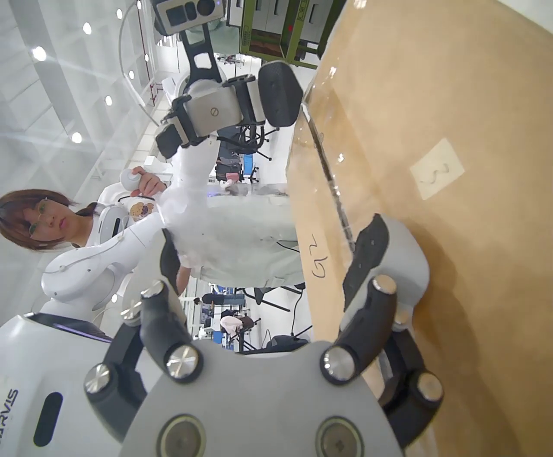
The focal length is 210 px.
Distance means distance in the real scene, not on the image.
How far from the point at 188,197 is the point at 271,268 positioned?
1.422ft

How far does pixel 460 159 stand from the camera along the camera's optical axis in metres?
0.077

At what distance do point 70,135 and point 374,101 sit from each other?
556.1 centimetres

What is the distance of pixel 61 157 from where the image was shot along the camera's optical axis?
11.952 ft

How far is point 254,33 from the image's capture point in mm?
1394

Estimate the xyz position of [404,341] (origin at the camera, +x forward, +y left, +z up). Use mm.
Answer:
(67, -47, -43)

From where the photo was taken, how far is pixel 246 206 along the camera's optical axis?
76.8 centimetres

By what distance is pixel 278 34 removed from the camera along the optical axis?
1415 mm

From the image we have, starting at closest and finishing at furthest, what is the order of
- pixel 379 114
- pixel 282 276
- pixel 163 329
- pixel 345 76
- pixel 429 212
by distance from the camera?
pixel 163 329, pixel 429 212, pixel 379 114, pixel 345 76, pixel 282 276

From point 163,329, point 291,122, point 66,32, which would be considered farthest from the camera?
point 66,32

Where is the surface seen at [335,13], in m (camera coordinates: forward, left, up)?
(1.187, -0.423, 1.280)

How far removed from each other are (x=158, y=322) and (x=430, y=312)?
11.4 centimetres

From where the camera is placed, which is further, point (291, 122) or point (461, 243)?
point (291, 122)

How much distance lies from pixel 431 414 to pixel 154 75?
24.335ft

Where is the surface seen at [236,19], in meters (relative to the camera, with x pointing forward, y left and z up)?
(1.314, 0.218, 1.347)

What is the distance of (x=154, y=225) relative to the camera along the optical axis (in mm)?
475

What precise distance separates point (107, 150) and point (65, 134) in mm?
1050

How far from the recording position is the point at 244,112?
0.221 meters

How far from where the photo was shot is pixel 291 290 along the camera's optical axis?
80.52 inches

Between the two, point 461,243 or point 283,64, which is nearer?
point 461,243

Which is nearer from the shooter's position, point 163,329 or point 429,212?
point 163,329

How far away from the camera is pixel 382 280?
0.233ft

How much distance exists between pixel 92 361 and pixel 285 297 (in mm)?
2090
